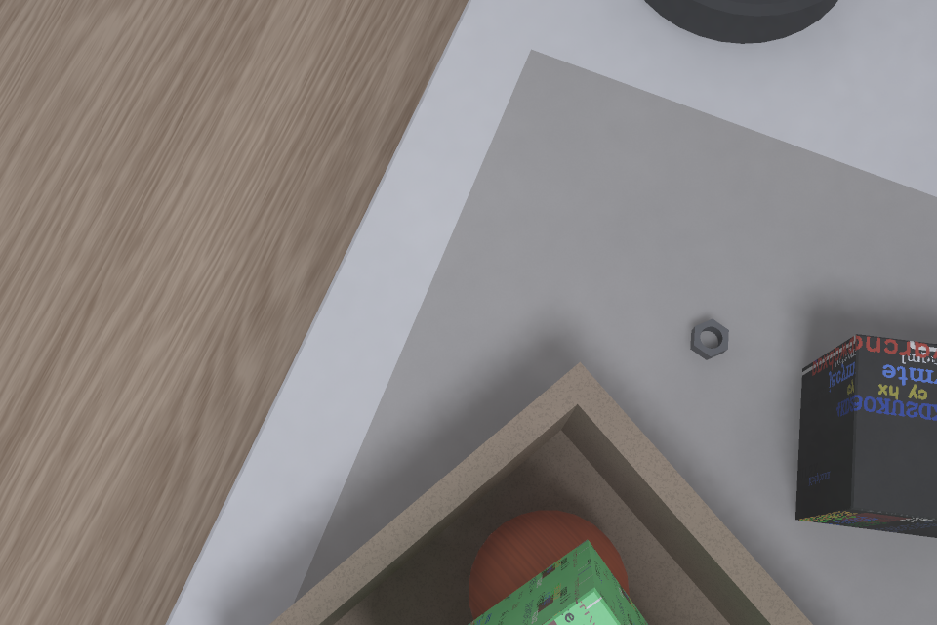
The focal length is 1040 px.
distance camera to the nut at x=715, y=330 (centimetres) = 49.6
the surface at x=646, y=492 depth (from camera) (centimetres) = 42.2
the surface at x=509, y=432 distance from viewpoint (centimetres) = 41.3
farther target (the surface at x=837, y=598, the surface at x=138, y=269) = surface at x=138, y=269
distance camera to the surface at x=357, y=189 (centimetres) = 132.6
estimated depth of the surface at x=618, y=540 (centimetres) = 47.3
